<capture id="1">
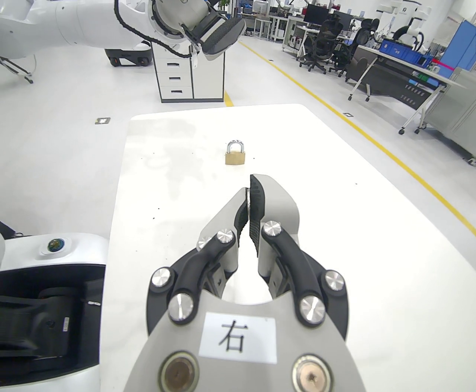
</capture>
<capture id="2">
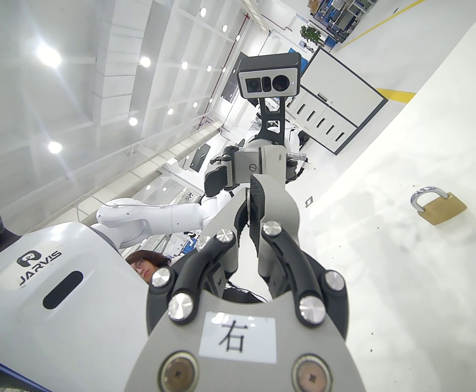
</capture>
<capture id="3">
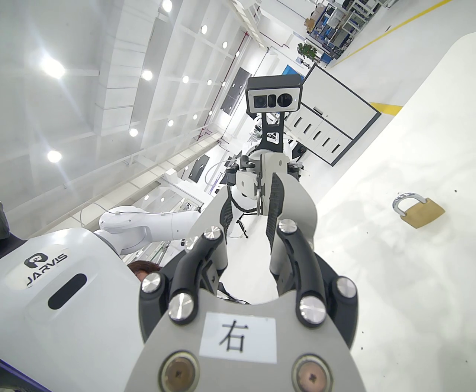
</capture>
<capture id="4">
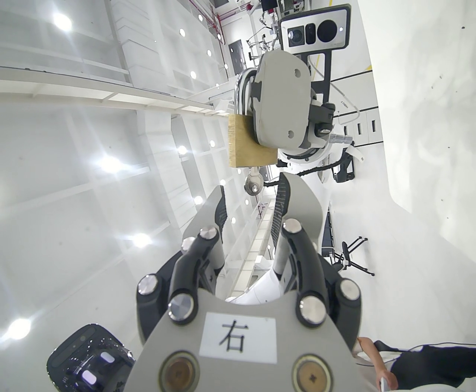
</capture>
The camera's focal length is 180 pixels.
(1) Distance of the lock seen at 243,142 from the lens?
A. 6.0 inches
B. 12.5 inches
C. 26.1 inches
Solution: A
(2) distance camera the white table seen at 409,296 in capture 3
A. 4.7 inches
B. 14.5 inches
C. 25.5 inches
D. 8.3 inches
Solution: D
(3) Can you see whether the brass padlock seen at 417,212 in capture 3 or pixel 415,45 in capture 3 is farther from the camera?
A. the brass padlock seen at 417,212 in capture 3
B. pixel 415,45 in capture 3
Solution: B
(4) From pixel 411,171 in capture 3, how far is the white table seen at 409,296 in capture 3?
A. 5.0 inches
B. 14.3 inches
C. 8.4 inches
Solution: C
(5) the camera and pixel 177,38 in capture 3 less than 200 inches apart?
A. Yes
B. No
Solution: A
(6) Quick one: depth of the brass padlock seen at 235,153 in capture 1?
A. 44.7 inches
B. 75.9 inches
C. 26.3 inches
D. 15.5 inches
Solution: D
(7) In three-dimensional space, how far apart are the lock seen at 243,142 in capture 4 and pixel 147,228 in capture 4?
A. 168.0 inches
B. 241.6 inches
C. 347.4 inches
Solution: A
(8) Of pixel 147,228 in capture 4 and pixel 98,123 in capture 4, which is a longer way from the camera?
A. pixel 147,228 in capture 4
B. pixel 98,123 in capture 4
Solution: A
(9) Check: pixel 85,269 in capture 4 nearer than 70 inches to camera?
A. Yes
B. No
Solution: B
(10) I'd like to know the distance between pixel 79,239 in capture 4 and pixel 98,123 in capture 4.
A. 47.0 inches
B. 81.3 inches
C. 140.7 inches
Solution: B
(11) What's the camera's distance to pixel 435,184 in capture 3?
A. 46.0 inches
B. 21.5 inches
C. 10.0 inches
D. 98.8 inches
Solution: C
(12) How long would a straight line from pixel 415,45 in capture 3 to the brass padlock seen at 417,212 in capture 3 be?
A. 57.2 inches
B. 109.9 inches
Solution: B
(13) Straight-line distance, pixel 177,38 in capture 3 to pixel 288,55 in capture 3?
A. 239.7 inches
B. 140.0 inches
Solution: B
